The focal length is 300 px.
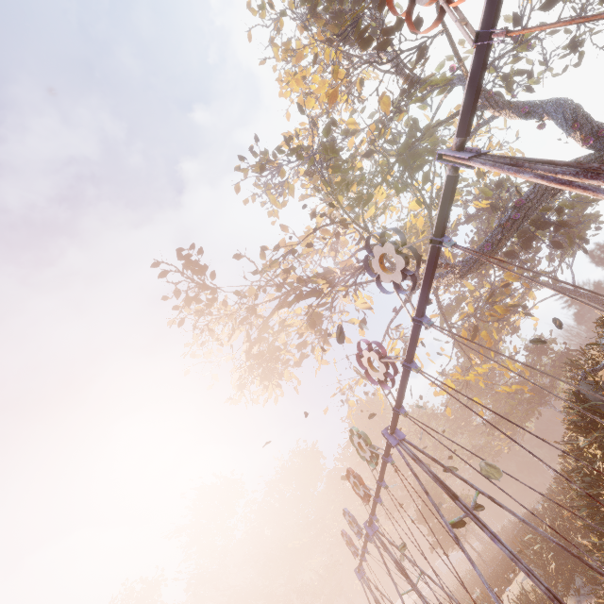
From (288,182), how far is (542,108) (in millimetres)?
13235

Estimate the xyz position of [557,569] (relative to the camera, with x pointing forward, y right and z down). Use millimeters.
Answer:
(14898, 12594, 13199)

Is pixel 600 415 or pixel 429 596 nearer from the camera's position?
pixel 600 415

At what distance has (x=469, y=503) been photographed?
3234cm

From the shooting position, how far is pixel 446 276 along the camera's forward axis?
16.9 m

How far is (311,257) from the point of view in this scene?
21078 millimetres

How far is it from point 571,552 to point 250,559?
6551 centimetres

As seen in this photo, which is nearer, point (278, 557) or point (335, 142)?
point (335, 142)

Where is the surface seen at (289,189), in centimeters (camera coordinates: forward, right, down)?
(1528, -64, -571)

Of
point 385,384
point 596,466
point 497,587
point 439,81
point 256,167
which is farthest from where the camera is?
point 497,587

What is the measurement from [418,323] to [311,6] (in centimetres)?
2500

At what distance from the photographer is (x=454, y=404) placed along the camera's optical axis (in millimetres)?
52094

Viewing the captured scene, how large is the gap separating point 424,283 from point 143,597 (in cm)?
7106

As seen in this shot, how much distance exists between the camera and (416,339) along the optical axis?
521cm

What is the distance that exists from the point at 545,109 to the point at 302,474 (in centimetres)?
7259

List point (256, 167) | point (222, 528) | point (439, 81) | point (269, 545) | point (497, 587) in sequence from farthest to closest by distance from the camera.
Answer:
1. point (222, 528)
2. point (269, 545)
3. point (497, 587)
4. point (439, 81)
5. point (256, 167)

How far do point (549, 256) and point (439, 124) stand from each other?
3392 cm

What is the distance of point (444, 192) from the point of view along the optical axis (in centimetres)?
375

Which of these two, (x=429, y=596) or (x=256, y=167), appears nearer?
(x=256, y=167)

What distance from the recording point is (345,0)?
20.6 m

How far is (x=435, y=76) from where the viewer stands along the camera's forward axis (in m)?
18.0

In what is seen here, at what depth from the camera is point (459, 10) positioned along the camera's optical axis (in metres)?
3.05

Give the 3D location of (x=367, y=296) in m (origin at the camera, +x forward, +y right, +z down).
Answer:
(30.00, 6.52, -0.52)
